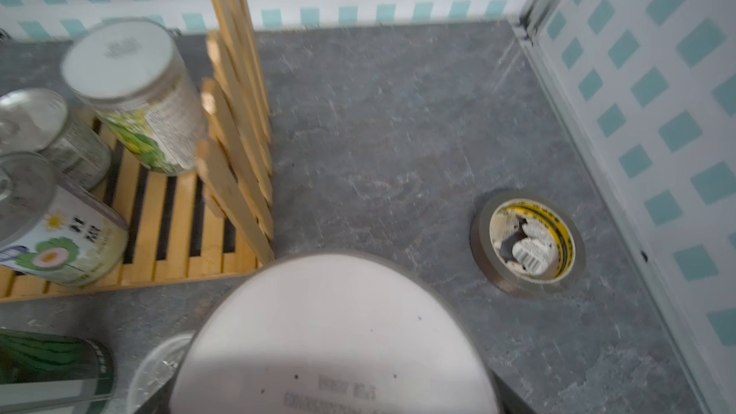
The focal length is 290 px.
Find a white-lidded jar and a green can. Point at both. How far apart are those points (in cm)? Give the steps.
White-lidded jar: pixel (122, 68), depth ≈ 22.4 cm
Green can: pixel (17, 389), depth ≈ 16.5 cm
Gap across the image ≈ 20.4 cm
Depth gap = 22.4 - 16.5 = 5.9 cm
Straight-line distance = √(gap across the image² + depth gap²) = √(20.4² + 5.9²) = 21.2 cm
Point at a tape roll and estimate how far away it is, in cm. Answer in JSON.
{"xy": [518, 203], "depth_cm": 29.9}
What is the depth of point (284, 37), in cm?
42.5
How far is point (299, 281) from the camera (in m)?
0.08
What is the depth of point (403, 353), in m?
0.08
